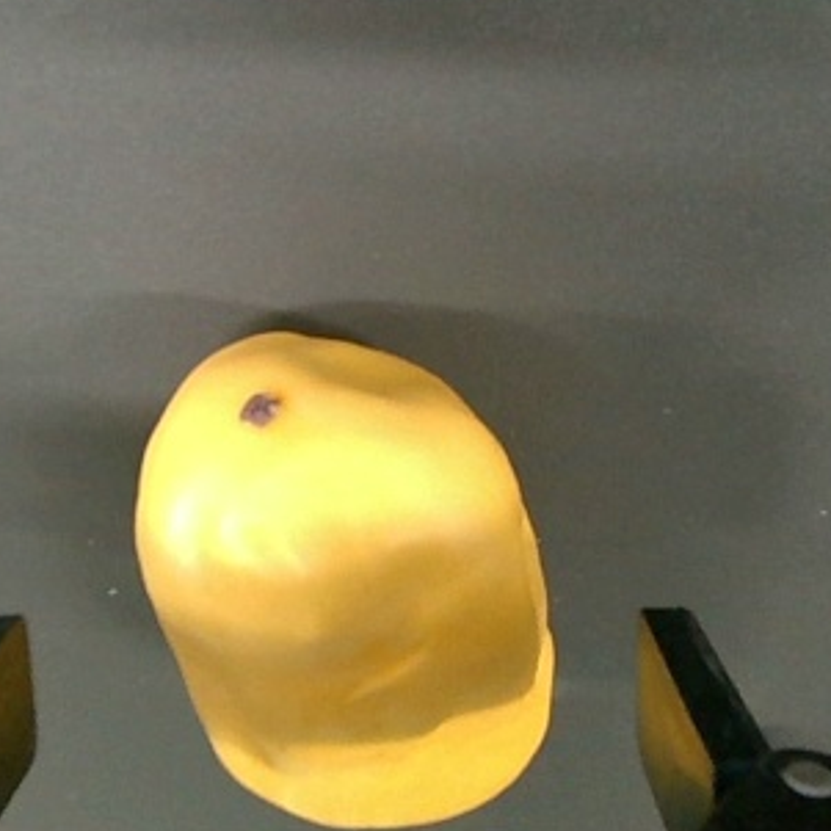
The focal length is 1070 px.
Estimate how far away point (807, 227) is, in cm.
16.0
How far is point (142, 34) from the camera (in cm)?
14.3
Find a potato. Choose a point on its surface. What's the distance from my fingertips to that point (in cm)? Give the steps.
Where the fingertips would meet: pixel (339, 684), depth ≈ 16.4 cm
Potato: pixel (343, 589), depth ≈ 14.0 cm
Forward = object depth - fingertip depth = 14.0 - 16.4 = -2.4 cm
Right of the fingertips ≈ 0.2 cm
Down from the fingertips ≈ -2.2 cm
Total distance = sqrt(forward^2 + right^2 + down^2) = sqrt((-2.4)^2 + 0.2^2 + (-2.2)^2) = 3.3 cm
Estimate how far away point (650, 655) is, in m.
0.14
